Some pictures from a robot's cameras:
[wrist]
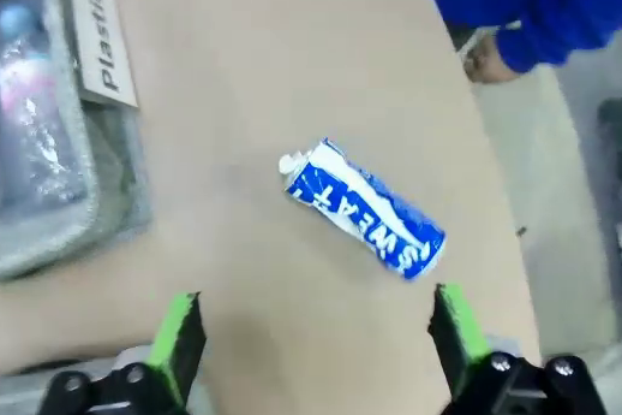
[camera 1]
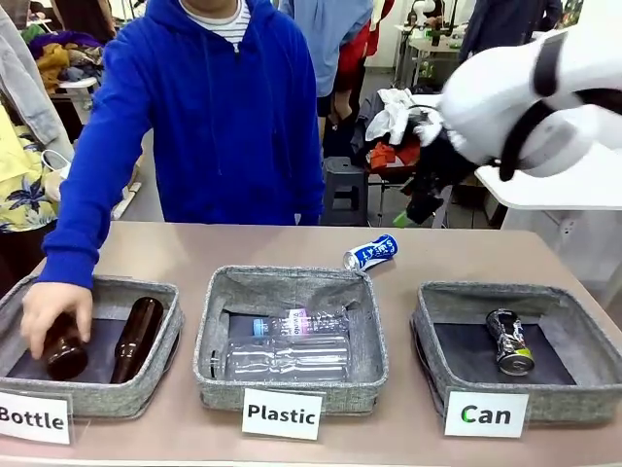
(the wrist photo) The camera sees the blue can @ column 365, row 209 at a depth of 30.6 cm.
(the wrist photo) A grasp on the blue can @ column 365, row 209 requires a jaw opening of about 4.6 cm.
